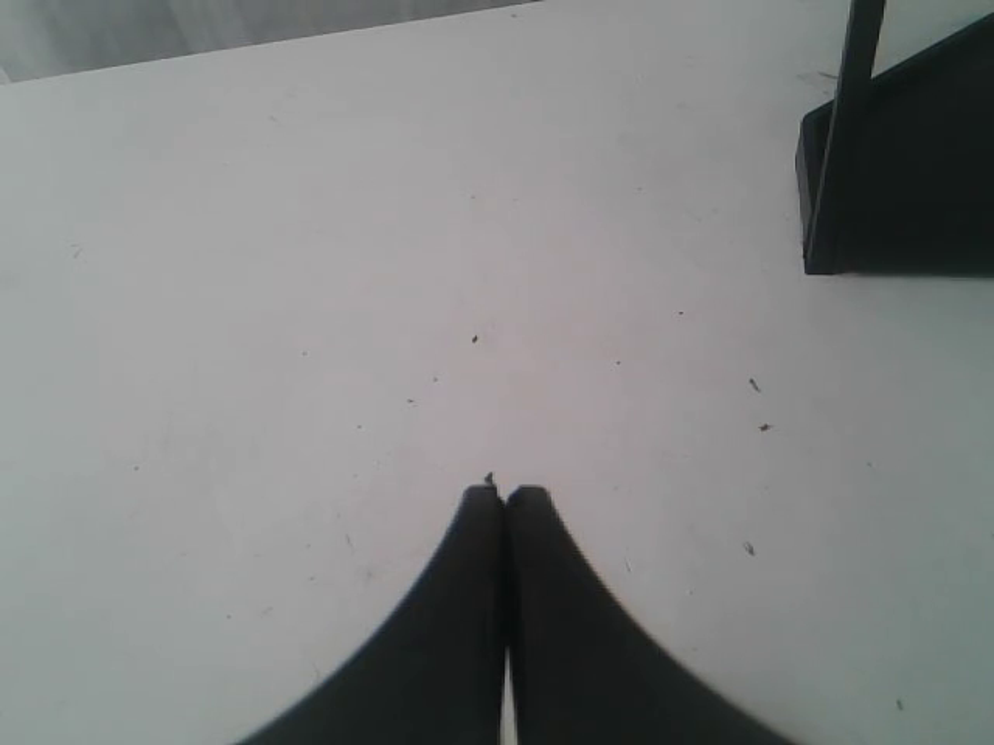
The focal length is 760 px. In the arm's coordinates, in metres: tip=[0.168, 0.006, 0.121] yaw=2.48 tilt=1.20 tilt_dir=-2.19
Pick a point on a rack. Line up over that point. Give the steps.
Rack: at (901, 171)
Where the gripper would land: below the picture
Gap right in the picture ≈ 0.193 m
Gap up in the picture ≈ 0.282 m
Picture right, in the arm's axes = (cos(yaw), sin(yaw)) = (cos(2.48), sin(2.48)) = (-0.789, 0.614)
Picture up, in the arm's axes = (-sin(yaw), cos(yaw)) = (-0.614, -0.789)
Move = gap right × picture right + gap up × picture up = 0.193 × (-0.789, 0.614) + 0.282 × (-0.614, -0.789) = (-0.325, -0.104) m
Goal = tip + move = (0.168, 0.006) + (-0.325, -0.104) = (-0.157, -0.098) m
Distance to move = √((-0.325)² + (-0.104)²) = 0.341 m
Lined up before the move (within 0.02 m)? 0.341 ≥ 0.02, so no
